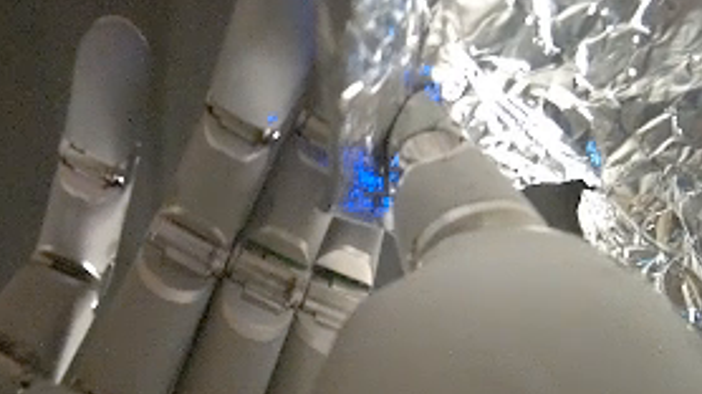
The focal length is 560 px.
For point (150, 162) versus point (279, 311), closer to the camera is point (279, 311).
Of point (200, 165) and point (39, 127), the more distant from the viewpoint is point (39, 127).
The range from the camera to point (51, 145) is 49.4 cm.
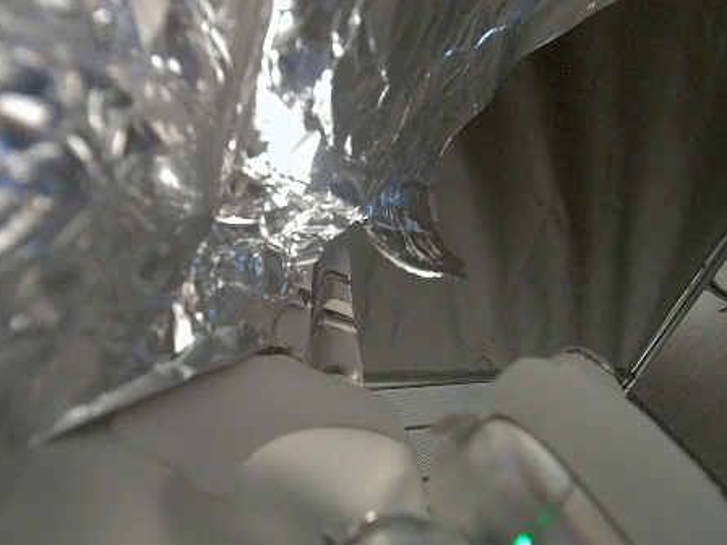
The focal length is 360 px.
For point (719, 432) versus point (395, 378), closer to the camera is point (395, 378).
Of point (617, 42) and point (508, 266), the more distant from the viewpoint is point (508, 266).
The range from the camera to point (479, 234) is 63.7 cm.
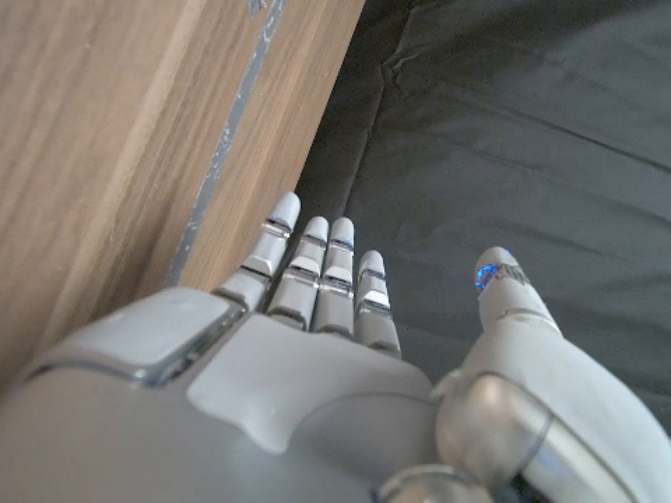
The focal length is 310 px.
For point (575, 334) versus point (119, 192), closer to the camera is point (119, 192).
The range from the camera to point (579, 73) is 52.0 cm.
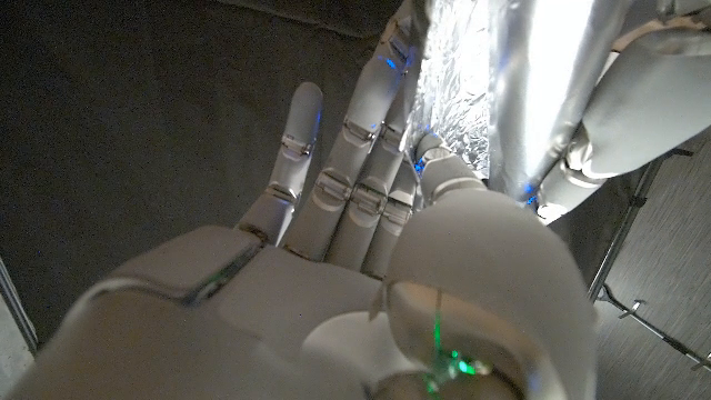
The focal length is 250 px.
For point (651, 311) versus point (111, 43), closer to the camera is point (111, 43).
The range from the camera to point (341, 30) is 47.2 cm.
